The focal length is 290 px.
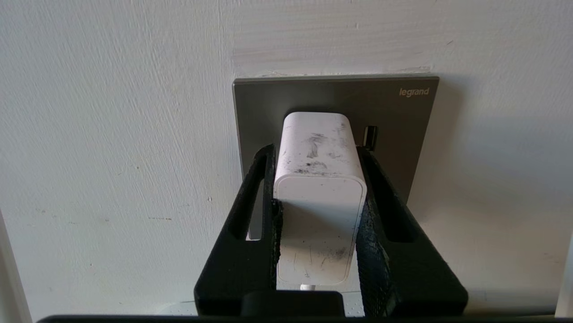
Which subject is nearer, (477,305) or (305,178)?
(305,178)

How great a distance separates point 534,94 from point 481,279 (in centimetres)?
13.6

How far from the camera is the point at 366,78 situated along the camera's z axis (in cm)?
12.2

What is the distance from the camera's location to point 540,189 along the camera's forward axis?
6.45 inches

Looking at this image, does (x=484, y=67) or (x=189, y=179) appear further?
(x=189, y=179)

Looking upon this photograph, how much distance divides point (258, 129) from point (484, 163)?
12.0 cm

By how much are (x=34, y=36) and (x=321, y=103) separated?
123 millimetres

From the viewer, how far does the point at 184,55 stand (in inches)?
4.89

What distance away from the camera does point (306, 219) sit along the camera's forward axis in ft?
0.33

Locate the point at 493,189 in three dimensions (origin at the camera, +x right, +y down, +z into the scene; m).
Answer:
(0.117, 0.014, 0.162)

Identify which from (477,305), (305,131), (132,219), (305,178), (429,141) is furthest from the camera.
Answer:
(477,305)

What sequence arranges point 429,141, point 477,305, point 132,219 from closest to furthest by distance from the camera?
1. point 429,141
2. point 132,219
3. point 477,305

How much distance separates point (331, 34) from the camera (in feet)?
0.39

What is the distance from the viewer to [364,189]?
0.09m

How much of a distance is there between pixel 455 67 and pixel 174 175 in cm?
14.5

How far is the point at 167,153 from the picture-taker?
0.491 feet

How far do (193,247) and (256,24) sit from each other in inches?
5.38

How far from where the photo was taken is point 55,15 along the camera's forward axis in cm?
11.6

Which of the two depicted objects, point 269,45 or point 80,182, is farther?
point 80,182

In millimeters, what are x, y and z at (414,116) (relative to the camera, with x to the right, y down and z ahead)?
(58, -21, 130)

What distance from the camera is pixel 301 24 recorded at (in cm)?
11.8

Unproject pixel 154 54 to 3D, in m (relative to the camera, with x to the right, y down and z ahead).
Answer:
(-0.056, -0.047, 0.124)
